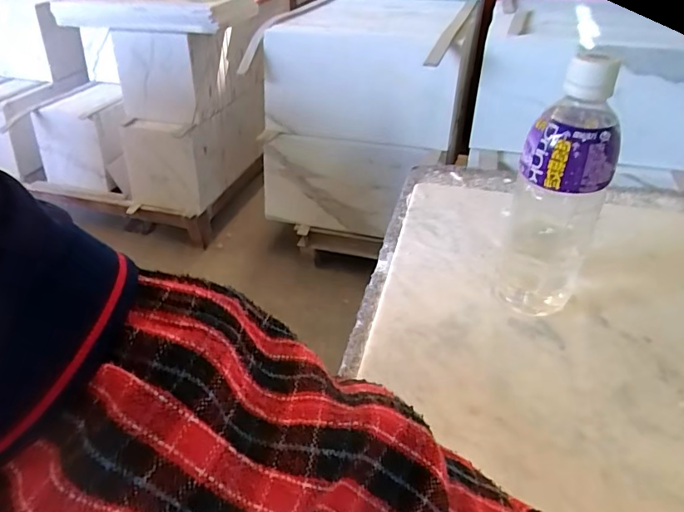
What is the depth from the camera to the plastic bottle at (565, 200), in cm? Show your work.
Edges: (595, 52), (530, 315)
Actual span across the line of sight: about 21.3 cm
Apparent span = sqrt((595 - 530)^2 + (315 - 52)^2) = 271 px
Focal length: about 480 px
Distance = focal length * actual span / apparent span = 480 * 21.3 / 271 = 37.7 cm
